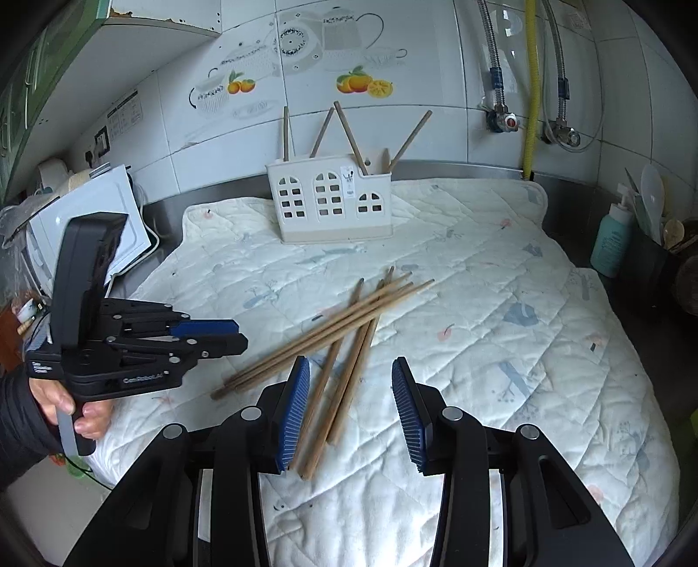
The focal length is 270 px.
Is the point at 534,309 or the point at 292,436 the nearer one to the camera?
the point at 292,436

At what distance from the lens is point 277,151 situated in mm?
466

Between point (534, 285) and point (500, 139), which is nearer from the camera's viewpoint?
point (534, 285)

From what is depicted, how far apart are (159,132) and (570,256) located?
92.0 cm

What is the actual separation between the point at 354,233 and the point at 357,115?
0.224m

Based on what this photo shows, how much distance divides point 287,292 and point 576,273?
40.4 centimetres

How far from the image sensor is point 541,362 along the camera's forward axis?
19.7cm

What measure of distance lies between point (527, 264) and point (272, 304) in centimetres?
35.5

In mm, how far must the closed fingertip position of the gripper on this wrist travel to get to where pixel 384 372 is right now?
99

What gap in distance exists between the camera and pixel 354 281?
337 mm

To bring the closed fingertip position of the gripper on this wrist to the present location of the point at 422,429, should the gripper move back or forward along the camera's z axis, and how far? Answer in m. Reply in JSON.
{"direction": "back", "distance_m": 0.056}

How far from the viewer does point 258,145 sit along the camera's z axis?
461mm

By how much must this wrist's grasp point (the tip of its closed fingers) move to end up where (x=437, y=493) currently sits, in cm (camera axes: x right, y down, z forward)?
(5.6, 9.0, 0.3)

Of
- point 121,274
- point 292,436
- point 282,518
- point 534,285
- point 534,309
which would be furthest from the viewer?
point 121,274

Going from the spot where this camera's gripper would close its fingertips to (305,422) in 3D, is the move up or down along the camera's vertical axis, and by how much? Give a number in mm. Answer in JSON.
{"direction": "down", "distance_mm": 59}

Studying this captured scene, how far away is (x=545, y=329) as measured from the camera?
225mm

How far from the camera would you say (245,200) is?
504 millimetres

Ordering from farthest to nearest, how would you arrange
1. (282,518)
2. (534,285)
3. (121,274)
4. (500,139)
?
1. (121,274)
2. (500,139)
3. (534,285)
4. (282,518)

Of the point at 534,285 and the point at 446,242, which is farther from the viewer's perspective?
the point at 446,242

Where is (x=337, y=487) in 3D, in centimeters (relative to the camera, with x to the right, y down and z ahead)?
(-0.7, 12.6, 14.5)

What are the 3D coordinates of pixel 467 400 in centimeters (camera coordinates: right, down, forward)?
(9.4, 8.1, 18.6)

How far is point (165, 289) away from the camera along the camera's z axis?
1.242 ft

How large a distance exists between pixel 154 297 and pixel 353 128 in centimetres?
45.6

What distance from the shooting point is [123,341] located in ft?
0.409

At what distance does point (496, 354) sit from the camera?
216 millimetres

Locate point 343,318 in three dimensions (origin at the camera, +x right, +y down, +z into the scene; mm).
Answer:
(-5, 22, 277)

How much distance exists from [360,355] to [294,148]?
1.394ft
